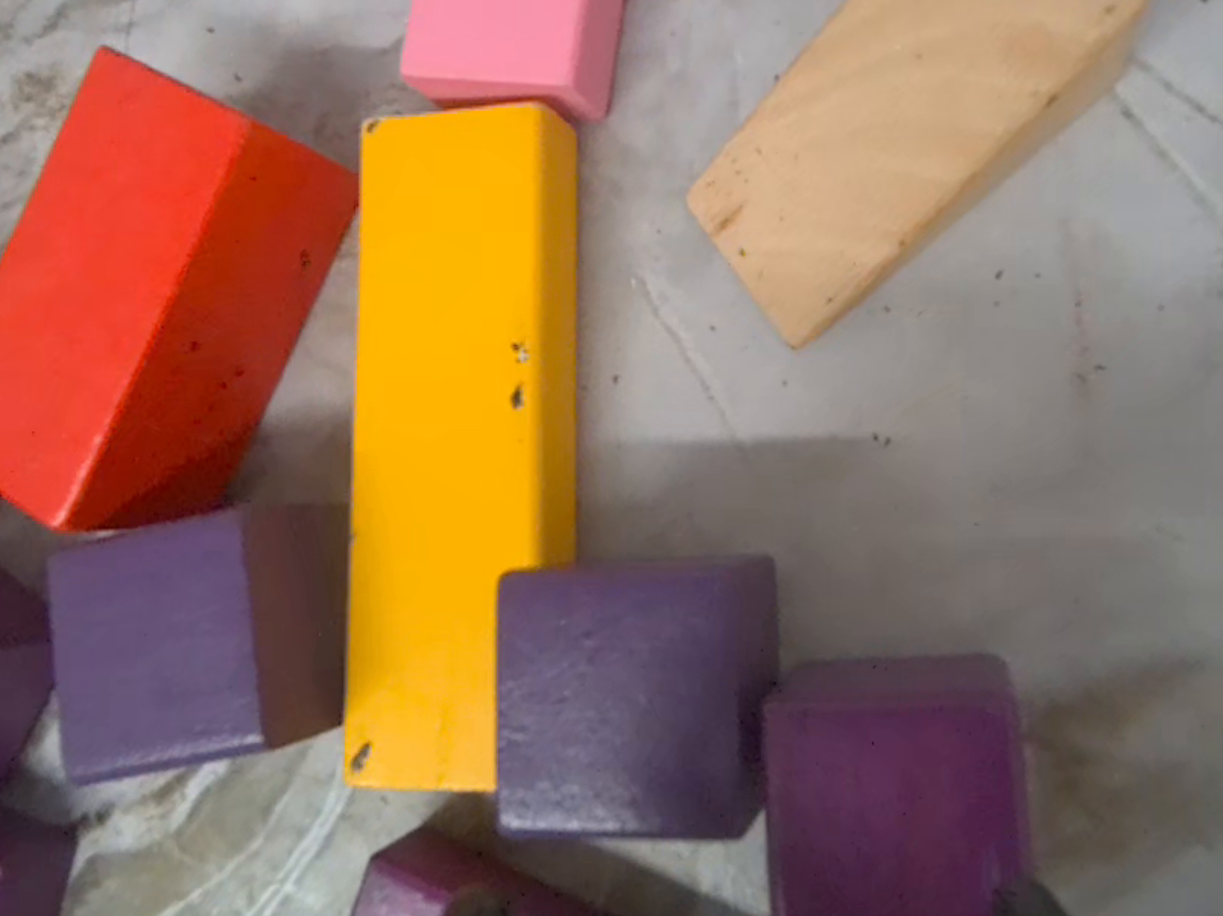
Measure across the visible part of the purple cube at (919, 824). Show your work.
True size ≈ 2.9 cm
Edges: (767, 830), (1028, 821)
Size in the image = √((1028 - 767)² + (830 - 821)²) = 261 px
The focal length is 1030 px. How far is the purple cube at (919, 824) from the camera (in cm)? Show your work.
Distance = focal length · true size / size in the image = 1030 · 2.9 / 261 = 11.4 cm
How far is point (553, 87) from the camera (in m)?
0.148
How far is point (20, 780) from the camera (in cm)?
16.8
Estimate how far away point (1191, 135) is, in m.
0.144
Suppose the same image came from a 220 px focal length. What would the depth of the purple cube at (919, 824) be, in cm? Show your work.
Distance = focal length · true size / size in the image = 220 · 2.9 / 261 = 2.4 cm
